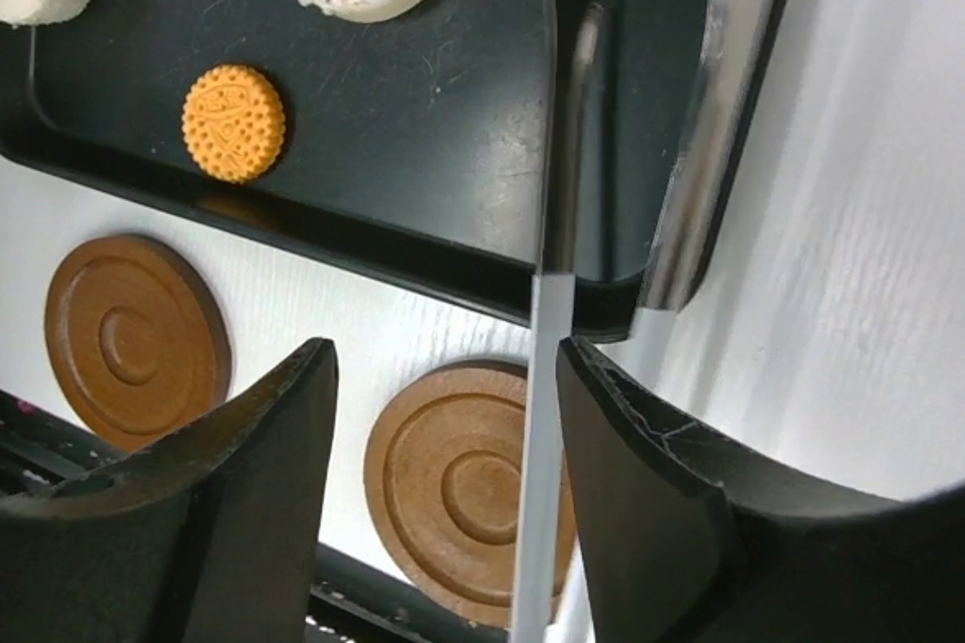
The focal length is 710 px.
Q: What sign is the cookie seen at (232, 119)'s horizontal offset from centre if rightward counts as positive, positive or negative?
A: negative
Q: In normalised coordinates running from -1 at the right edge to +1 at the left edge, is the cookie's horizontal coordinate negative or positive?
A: positive
